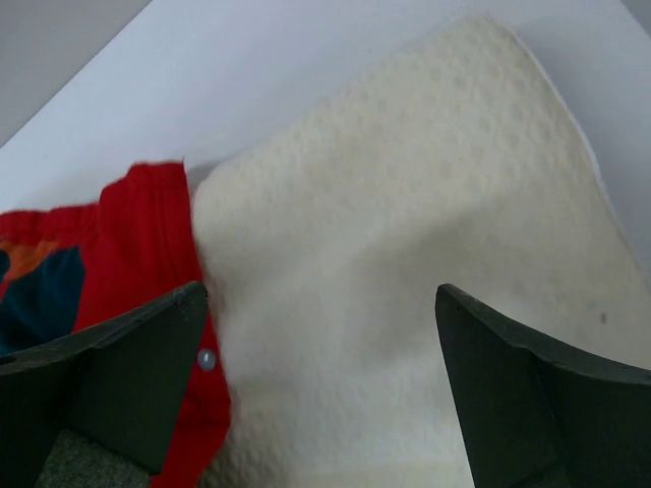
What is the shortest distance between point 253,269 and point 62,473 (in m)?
0.191

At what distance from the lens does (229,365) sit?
0.878 ft

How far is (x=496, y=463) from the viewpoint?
0.307 feet

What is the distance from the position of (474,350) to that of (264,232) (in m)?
0.177

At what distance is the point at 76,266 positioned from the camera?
305 millimetres

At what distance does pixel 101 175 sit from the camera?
43.4cm

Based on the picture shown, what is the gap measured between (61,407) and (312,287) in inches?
7.10

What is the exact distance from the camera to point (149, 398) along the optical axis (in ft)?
0.344

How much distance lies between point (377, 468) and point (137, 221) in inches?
8.91

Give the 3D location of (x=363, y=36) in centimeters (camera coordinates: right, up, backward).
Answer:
(2.4, 17.0, -32.9)

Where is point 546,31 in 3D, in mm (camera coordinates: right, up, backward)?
(149, 147, -276)

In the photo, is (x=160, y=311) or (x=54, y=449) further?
(x=160, y=311)

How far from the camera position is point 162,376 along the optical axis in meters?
0.113

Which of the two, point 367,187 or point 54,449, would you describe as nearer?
point 54,449

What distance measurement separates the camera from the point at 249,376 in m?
0.262

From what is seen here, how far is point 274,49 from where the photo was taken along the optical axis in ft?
1.184

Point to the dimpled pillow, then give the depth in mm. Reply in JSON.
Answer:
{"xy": [408, 254], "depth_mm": 227}

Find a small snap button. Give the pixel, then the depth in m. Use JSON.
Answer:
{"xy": [208, 358], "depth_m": 0.264}

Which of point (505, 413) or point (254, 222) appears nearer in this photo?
point (505, 413)
